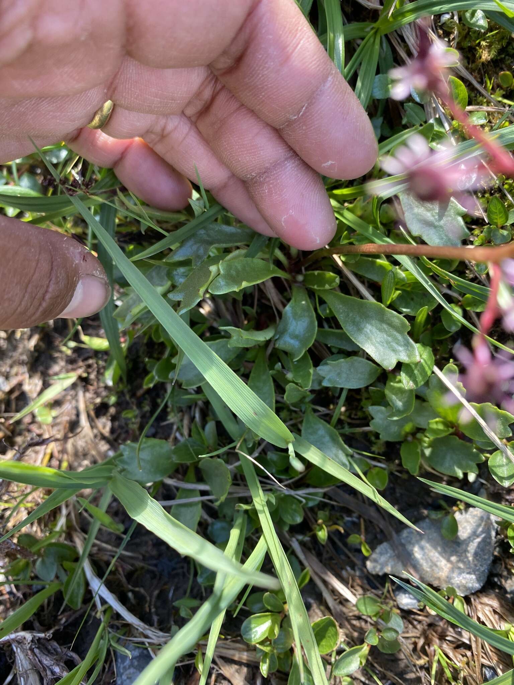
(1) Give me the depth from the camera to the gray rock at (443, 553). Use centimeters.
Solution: About 17.0 cm
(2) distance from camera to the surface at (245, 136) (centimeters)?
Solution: About 16.8 cm
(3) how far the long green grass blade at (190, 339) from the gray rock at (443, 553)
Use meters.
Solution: About 0.093 m
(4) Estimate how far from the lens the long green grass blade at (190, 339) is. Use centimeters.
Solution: About 13.4 cm
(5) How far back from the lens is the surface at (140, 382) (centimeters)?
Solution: About 20.3 cm
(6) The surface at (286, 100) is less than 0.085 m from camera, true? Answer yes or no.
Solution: No
